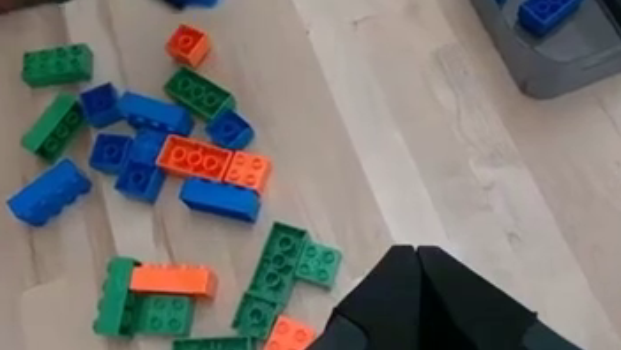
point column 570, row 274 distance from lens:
47.2cm
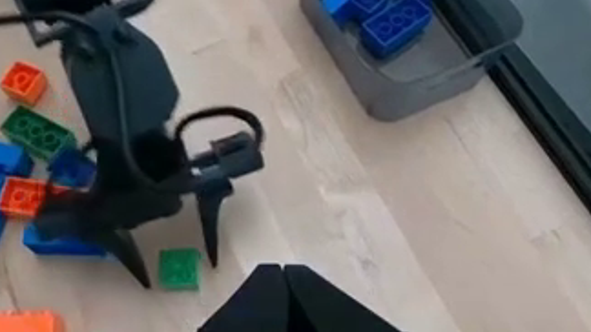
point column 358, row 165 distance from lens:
55.5cm
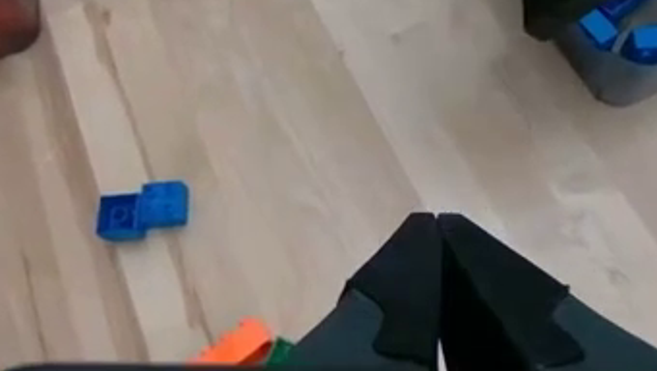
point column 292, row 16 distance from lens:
57.8cm
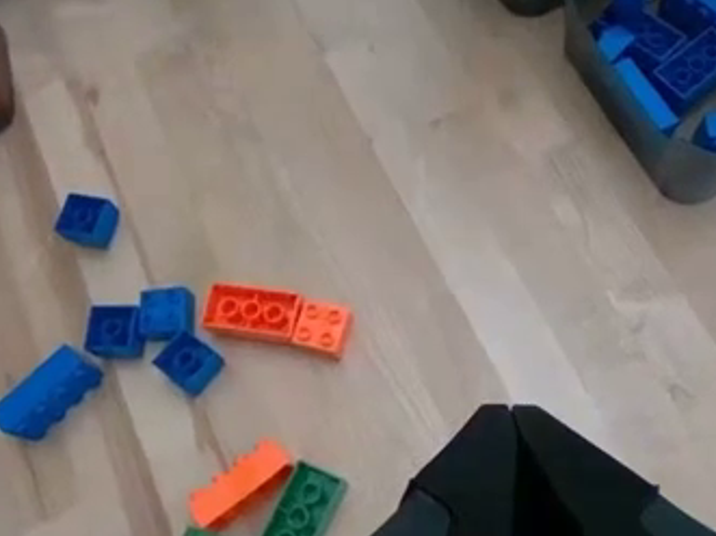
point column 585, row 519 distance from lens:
6.5cm
